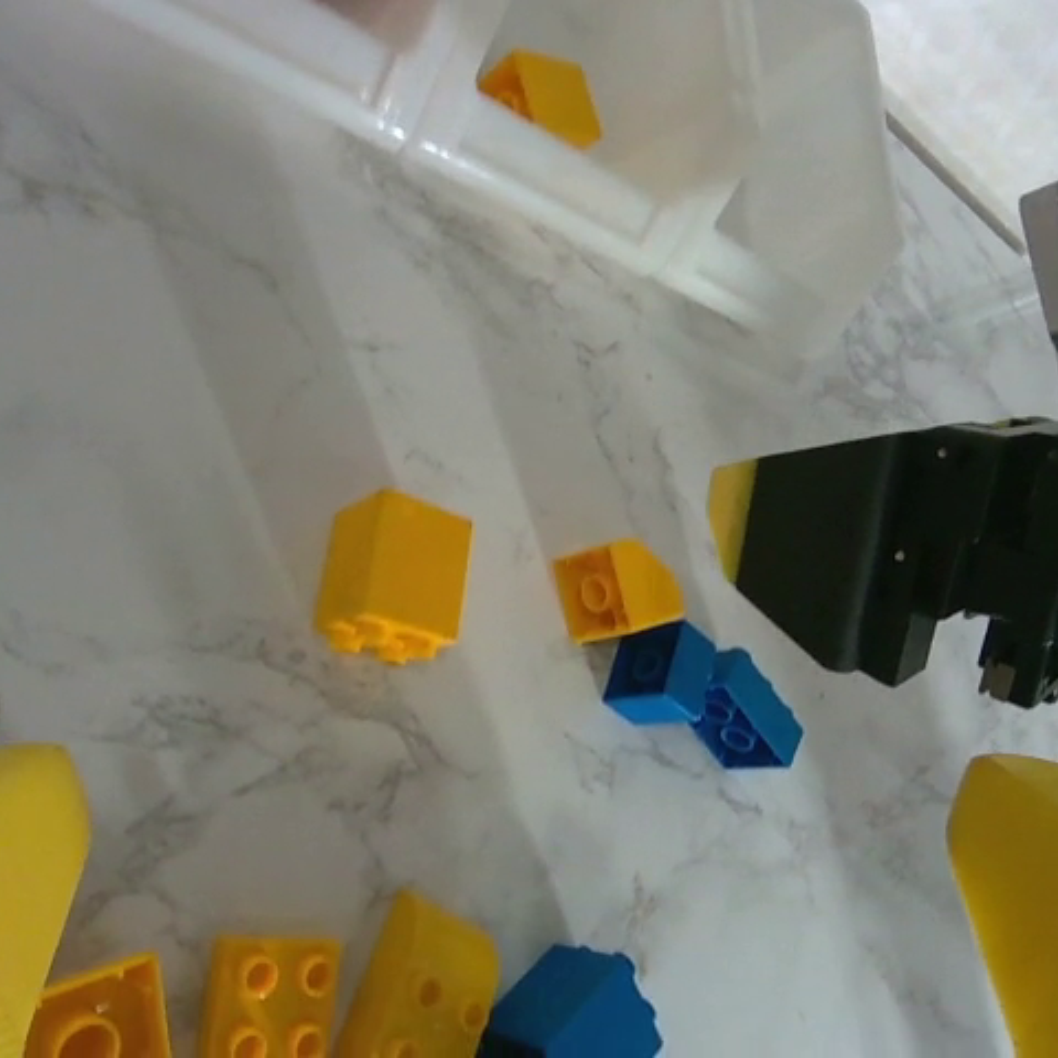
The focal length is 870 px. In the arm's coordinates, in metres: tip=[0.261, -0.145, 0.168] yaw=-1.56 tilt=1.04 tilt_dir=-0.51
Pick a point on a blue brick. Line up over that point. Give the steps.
Blue brick: pixel (571, 1012)
Where the gripper would land: (107, 800)
Gap right in the picture ≈ 0.125 m
Gap up in the picture ≈ -0.055 m
Picture right, in the arm's axes = (cos(yaw), sin(yaw)) = (cos(-1.56), sin(-1.56)) = (0.011, -1.000)
Picture up, in the arm's axes = (-sin(yaw), cos(yaw)) = (1.000, 0.011)
Move = gap right × picture right + gap up × picture up = 0.125 × (0.011, -1.000) + (-0.055) × (1.000, 0.011) = (-0.054, -0.126) m
Target = tip + move = (0.261, -0.145) + (-0.054, -0.126) = (0.207, -0.271) m
Length of the move = √((-0.054)² + (-0.126)²) = 0.137 m
Lined up before moving (within 0.02 m)? 0.137 ≥ 0.02, so no
